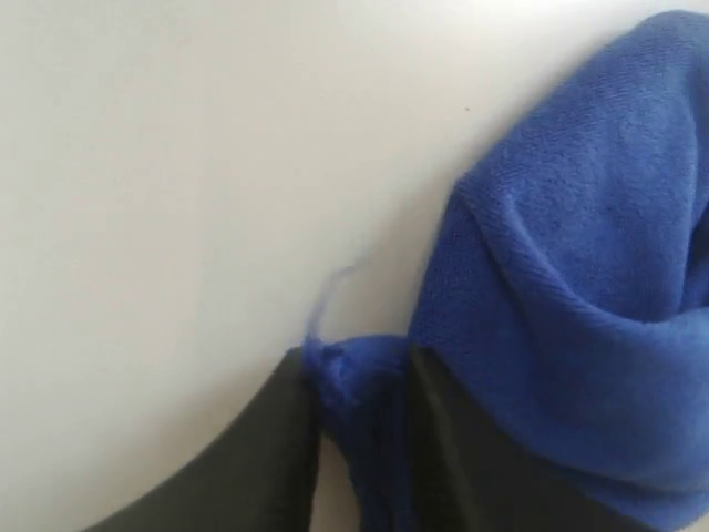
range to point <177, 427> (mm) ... 124
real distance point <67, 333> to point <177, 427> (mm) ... 32
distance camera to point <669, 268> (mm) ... 145
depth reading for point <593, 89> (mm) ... 145
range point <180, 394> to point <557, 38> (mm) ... 154
